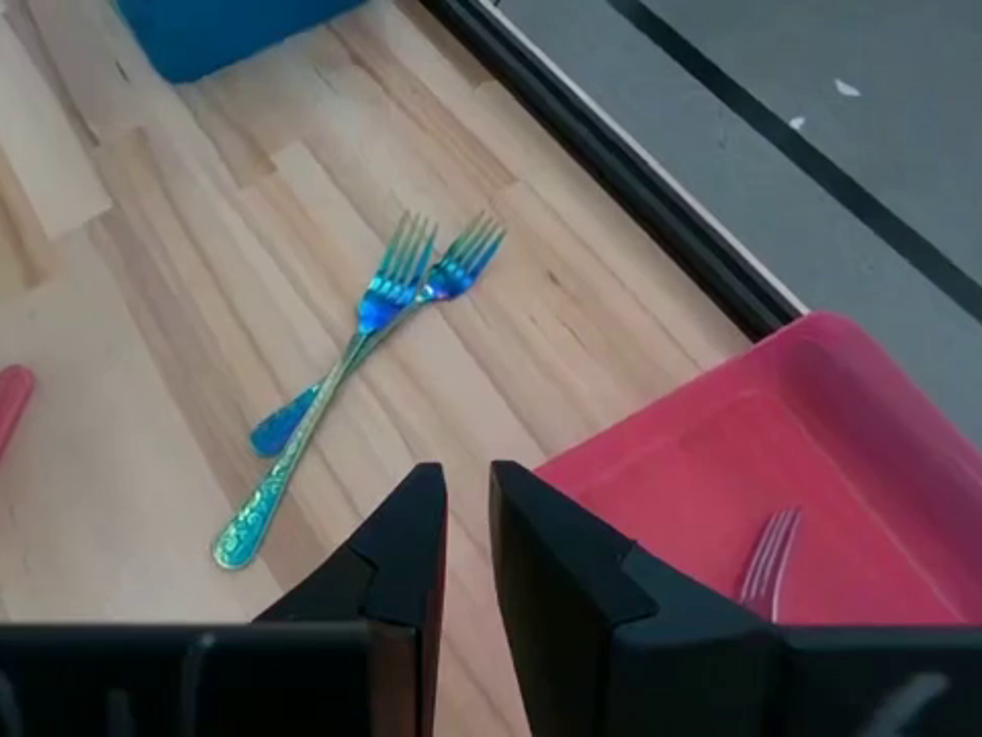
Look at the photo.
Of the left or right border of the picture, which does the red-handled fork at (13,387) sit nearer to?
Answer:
Left.
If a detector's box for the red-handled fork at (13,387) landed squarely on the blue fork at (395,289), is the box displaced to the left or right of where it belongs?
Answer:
Right.
